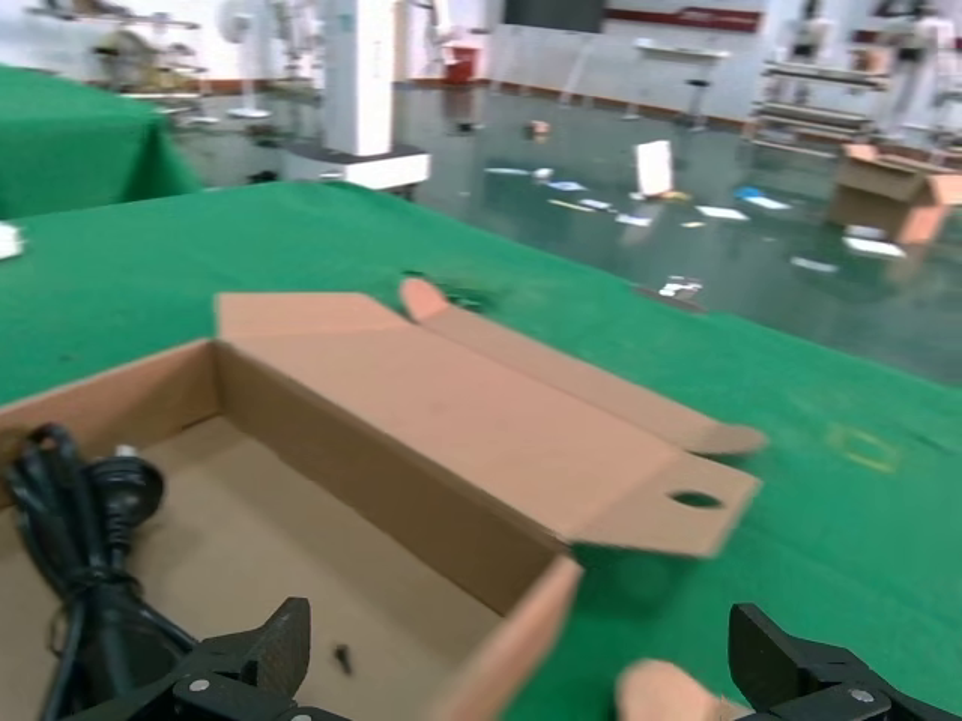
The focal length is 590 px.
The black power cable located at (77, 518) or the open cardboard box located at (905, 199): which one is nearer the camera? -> Depth-wise, of the black power cable located at (77, 518) and the open cardboard box located at (905, 199), the nearer is the black power cable.
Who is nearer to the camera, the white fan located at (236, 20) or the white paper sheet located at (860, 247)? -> The white fan located at (236, 20) and the white paper sheet located at (860, 247) differ in depth, and the closer of them is the white paper sheet.
